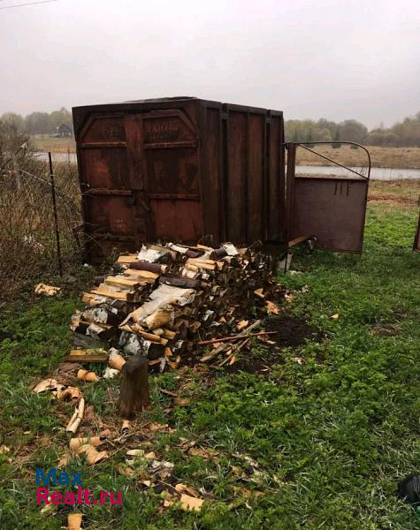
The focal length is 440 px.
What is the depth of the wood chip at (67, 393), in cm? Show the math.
Edge pixels: (56, 393), (81, 392)
Real size ≈ 22.3 cm
Apparent size = √((81 - 56)² + (393 - 392)²) = 25 px
Distance from the camera = focal length · real size / apparent size = 440 · 22.3 / 25 = 392.5 cm
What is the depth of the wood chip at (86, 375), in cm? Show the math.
Edge pixels: (77, 373), (99, 379)
Real size ≈ 22.6 cm
Apparent size = √((99 - 77)² + (379 - 373)²) = 23 px
Distance from the camera = focal length · real size / apparent size = 440 · 22.6 / 23 = 432.3 cm
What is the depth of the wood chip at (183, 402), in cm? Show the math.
Edge pixels: (173, 402), (190, 402)
Real size ≈ 14.9 cm
Apparent size = 190 - 173 = 17 px
Distance from the camera = focal length · real size / apparent size = 440 · 14.9 / 17 = 385.6 cm
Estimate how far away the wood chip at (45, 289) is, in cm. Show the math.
Edge pixels: (35, 286), (59, 292)
Real size ≈ 38.2 cm
Apparent size = √((59 - 35)² + (292 - 286)²) = 25 px
Distance from the camera = focal length · real size / apparent size = 440 · 38.2 / 25 = 672.3 cm
